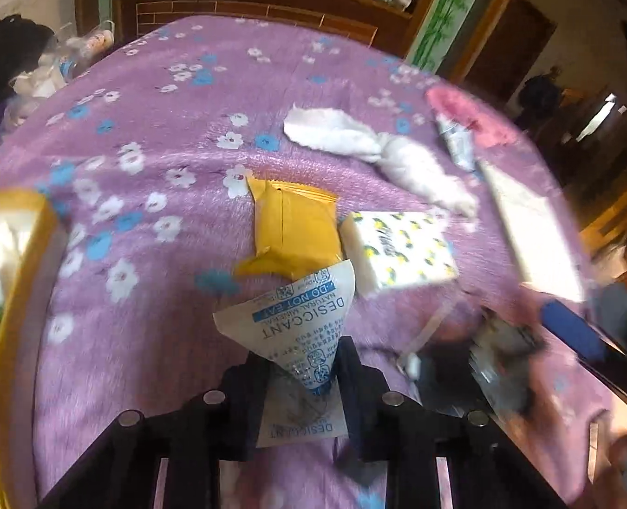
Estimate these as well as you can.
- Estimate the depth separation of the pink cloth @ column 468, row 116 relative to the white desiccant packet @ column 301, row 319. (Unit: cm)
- approximately 26.8 centimetres
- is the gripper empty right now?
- no, it's got a white packet between its jaws.
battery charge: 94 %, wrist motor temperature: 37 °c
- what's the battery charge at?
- the battery charge is at 94 %.
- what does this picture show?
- it shows a gripper with a desiccant packet between its jaws, above a cluttered table with a purple floral cover.
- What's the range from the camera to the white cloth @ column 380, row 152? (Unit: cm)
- approximately 23.7 centimetres
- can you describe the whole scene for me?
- a black gripper is holding a white desiccant packet over a table covered with a purple flowery cloth. a shiny yellow packet, a small pack with a lemon print, some crumpled white material and a few other bits are spread around on it. there's a yellow-edged container at the left and a dim room in the background.
